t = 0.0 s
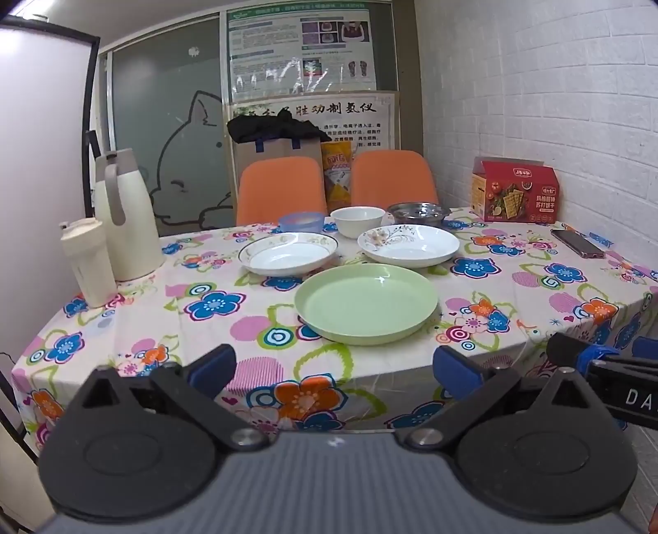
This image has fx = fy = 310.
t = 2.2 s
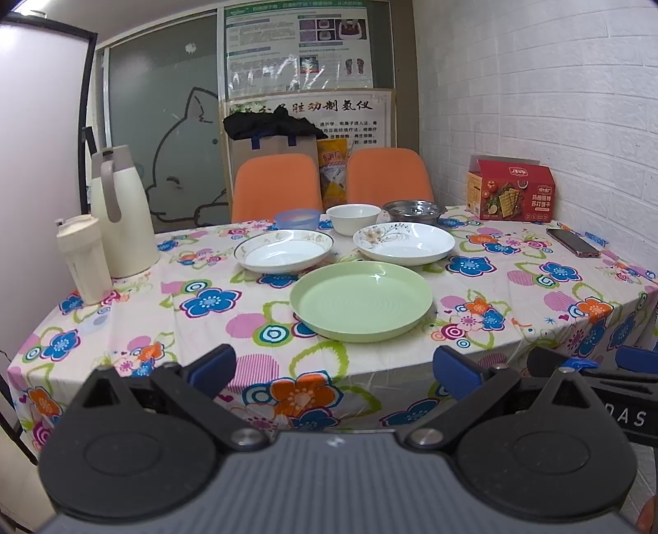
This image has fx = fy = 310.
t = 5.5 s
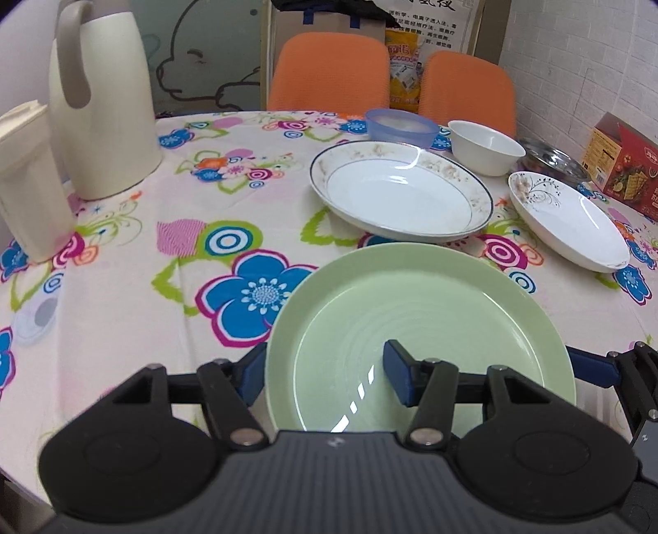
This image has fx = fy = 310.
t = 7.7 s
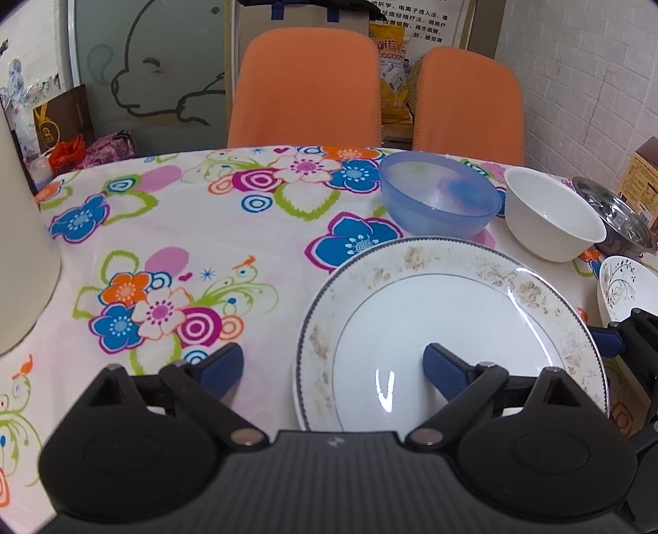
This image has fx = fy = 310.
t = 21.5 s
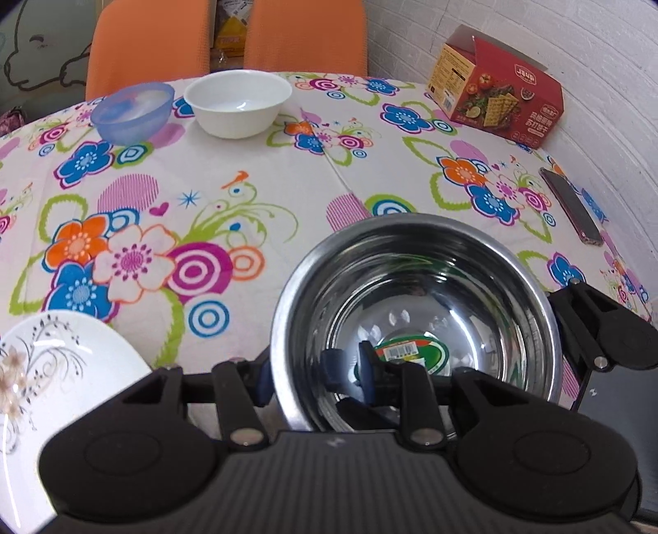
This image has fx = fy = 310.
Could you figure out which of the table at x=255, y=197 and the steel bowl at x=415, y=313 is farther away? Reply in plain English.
The table.
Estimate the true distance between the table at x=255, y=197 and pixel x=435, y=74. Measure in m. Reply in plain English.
Around 0.434 meters, point to point.
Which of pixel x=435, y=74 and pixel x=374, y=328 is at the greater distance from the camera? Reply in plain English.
pixel x=435, y=74
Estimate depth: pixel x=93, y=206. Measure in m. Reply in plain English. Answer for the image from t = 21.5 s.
Estimated at 0.204 meters.
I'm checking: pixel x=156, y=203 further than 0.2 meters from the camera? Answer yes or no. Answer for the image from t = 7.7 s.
Yes
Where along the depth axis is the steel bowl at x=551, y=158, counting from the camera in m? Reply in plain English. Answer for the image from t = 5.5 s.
Its depth is about 0.401 meters.
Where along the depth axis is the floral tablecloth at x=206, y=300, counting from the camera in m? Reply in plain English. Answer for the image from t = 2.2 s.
0.418 meters from the camera.
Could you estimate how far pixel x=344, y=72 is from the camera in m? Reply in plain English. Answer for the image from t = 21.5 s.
It's about 0.785 meters away.
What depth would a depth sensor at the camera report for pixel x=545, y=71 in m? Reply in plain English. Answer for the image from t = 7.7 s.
Somewhere near 0.695 meters.
